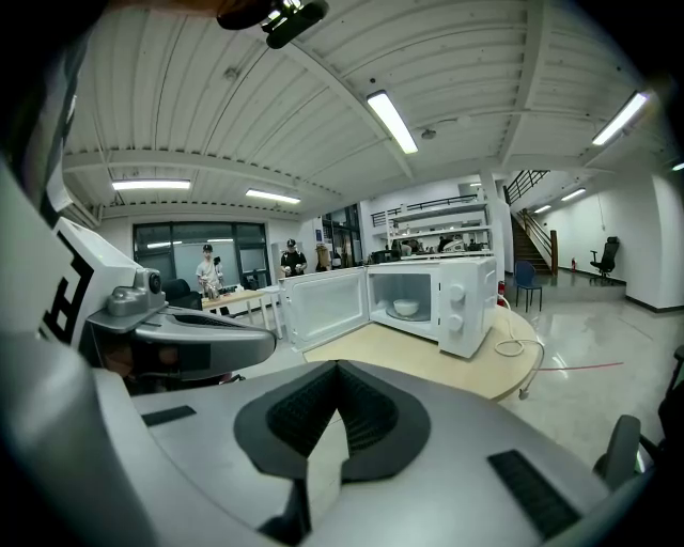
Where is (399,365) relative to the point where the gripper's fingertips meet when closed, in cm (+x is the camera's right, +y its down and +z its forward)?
(17.0, 17.9, 28.5)

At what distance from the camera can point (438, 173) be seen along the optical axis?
2.72m

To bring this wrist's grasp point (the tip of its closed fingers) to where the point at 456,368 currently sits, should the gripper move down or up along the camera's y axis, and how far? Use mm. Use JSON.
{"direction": "down", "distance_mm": 171}

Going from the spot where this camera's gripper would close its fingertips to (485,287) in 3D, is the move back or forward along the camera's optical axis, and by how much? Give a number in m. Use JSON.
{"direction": "forward", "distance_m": 0.224}

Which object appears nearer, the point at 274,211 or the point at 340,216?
the point at 274,211

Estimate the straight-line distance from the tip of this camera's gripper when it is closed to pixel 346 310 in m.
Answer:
0.54

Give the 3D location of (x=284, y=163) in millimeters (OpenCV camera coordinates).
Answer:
(-957, -2056, 2412)

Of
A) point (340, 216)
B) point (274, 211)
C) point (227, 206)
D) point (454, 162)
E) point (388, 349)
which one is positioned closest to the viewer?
point (388, 349)

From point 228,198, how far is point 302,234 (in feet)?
8.21

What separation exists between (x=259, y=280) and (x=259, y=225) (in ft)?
5.54

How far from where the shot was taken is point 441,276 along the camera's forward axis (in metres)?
0.38

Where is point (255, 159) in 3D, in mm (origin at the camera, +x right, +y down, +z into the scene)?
(-1351, -1964, 2095)

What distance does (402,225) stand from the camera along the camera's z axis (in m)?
3.29

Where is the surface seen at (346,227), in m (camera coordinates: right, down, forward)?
(0.270, -1.837, 5.408)

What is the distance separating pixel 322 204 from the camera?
460.9 cm

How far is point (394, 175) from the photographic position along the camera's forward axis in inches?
127.03

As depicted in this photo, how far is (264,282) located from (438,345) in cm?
507.9

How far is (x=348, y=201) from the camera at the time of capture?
4.16 m

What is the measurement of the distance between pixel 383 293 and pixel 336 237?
4882 mm

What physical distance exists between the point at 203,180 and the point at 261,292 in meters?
2.46

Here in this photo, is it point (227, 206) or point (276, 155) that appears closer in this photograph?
point (276, 155)

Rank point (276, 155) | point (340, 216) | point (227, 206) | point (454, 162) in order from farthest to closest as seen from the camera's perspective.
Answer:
1. point (340, 216)
2. point (227, 206)
3. point (454, 162)
4. point (276, 155)

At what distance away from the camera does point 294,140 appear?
73.43 inches

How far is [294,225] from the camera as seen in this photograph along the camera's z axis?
16.777ft

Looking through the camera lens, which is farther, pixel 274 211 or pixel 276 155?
pixel 274 211

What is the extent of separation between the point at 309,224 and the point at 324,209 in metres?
0.90

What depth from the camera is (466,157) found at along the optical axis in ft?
7.27
